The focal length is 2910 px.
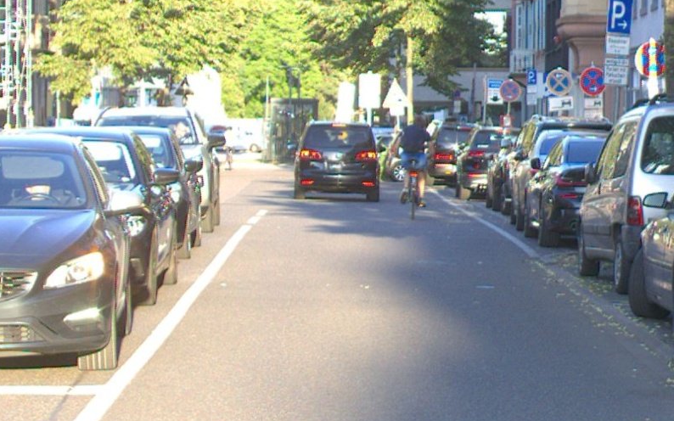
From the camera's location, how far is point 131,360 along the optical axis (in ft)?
58.2

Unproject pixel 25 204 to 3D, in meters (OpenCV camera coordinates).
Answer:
(-1.91, -0.04, 17.99)

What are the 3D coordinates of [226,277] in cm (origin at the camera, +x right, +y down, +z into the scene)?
(-100, 61, 2655)

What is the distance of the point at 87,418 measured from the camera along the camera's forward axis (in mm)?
14693

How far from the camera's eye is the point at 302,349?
1903 cm

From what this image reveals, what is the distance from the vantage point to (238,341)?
1967cm

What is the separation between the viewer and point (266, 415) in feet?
49.2

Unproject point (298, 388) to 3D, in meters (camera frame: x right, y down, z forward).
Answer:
(-0.21, 1.00, 16.49)

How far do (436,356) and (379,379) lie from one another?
1511mm

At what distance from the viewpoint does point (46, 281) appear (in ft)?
56.4

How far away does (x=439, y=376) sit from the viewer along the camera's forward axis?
17412mm

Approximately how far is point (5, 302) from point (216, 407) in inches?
84.7

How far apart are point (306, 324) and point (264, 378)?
4374 mm

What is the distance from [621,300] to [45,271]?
8866 millimetres

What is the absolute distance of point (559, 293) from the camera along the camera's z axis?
993 inches

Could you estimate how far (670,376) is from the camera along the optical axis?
1774 cm

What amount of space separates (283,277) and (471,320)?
4997 mm
